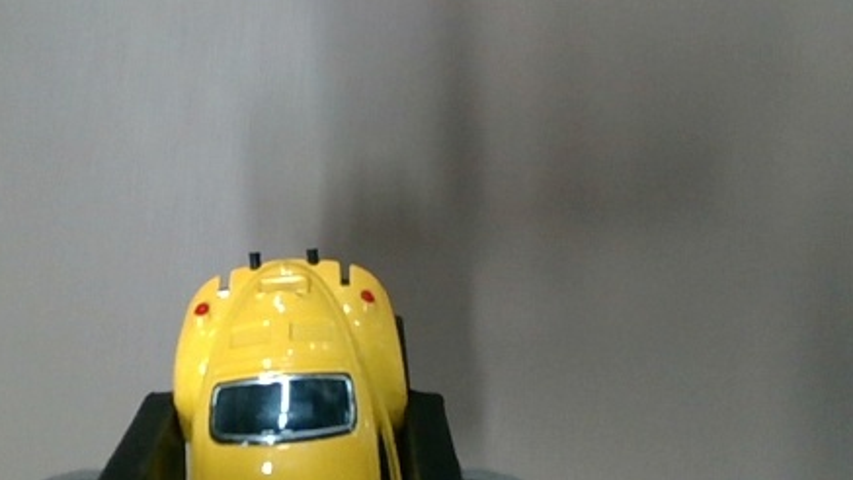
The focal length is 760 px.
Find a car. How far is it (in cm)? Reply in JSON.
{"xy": [287, 432], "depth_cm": 13.2}
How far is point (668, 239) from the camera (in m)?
0.236
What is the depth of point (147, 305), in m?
0.245
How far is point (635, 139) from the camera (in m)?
0.232
